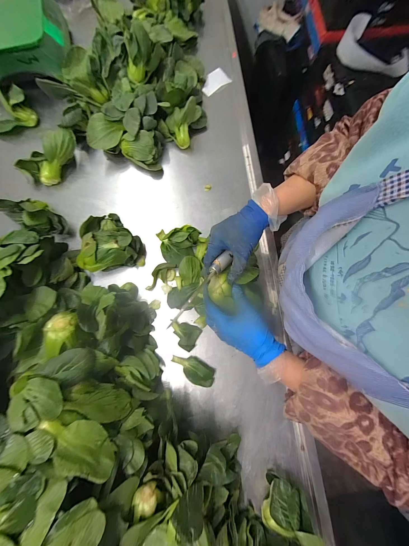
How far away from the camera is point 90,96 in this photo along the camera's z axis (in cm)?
50.0

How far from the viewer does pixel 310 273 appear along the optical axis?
0.868ft

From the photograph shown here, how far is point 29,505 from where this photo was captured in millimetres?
254

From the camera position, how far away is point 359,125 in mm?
291

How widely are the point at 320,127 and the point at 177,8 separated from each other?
65.3 cm

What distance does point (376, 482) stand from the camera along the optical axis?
0.24m

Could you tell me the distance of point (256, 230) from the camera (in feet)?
1.05

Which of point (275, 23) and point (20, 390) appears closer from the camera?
point (20, 390)

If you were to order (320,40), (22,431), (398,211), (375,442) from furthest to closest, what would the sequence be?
(320,40), (22,431), (375,442), (398,211)

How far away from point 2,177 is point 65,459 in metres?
0.64

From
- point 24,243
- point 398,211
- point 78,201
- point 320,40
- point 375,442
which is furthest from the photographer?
point 320,40

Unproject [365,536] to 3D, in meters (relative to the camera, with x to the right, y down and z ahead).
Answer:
(0.341, 0.559, 0.456)

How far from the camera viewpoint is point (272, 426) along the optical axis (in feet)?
1.39

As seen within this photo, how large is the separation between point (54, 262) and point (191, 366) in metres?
0.36

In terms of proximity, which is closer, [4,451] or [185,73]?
[4,451]

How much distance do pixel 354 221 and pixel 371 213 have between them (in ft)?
0.05

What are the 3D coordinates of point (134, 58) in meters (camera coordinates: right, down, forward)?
(-0.153, -0.465, 0.468)

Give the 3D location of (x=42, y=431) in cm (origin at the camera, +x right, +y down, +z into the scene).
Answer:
(-21.1, 20.5, 27.9)

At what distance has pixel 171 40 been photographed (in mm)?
564

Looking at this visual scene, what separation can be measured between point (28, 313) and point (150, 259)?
0.26m

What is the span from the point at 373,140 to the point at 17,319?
554 mm

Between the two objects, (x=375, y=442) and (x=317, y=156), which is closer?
(x=375, y=442)

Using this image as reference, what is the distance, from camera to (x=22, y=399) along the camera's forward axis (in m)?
0.29
